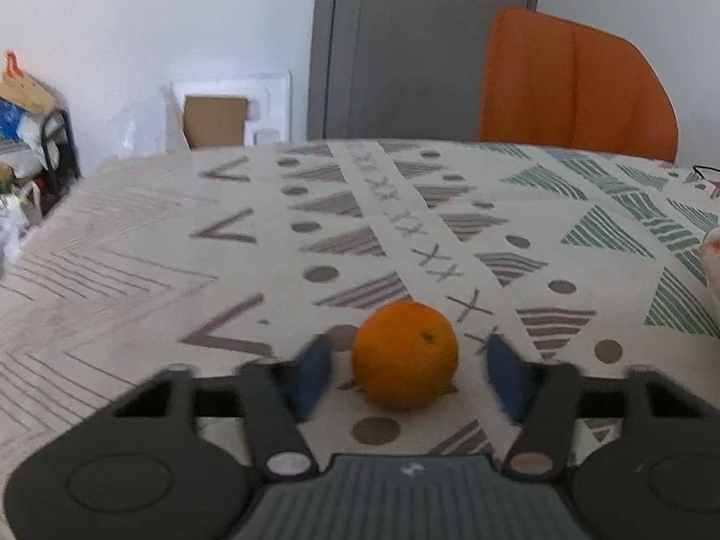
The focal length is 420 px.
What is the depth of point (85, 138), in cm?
120.2
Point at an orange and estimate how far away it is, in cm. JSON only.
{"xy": [405, 355], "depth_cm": 14.1}
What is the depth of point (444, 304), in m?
0.201
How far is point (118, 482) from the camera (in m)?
0.045
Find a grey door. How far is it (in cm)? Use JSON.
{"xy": [432, 2], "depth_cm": 135.7}
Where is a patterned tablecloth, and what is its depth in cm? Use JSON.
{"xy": [138, 274], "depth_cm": 18.9}
